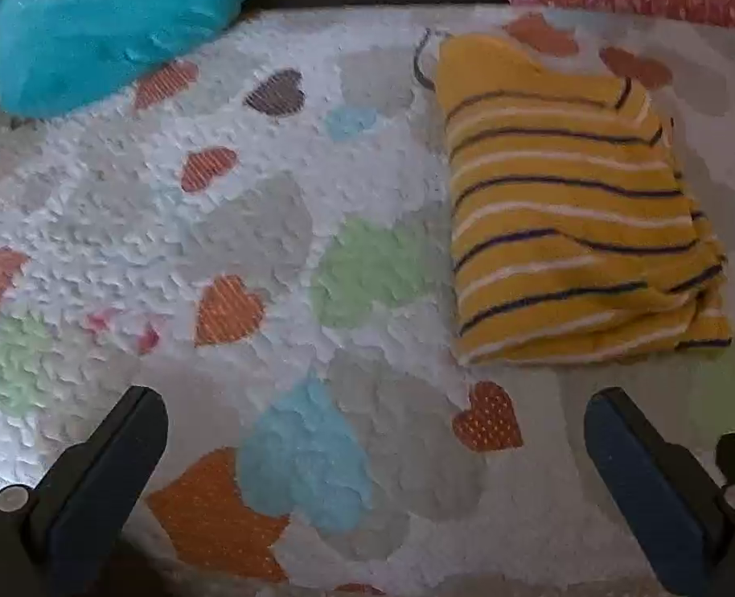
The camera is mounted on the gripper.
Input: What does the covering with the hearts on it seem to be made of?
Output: Quilted fabric
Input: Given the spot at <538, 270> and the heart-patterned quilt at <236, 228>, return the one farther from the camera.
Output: the heart-patterned quilt at <236, 228>
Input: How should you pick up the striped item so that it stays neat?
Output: Grip it gently through all its folded layers and lift it slowly, keeping it level.
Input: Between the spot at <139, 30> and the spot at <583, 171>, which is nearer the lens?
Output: the spot at <583, 171>
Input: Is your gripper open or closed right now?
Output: Open
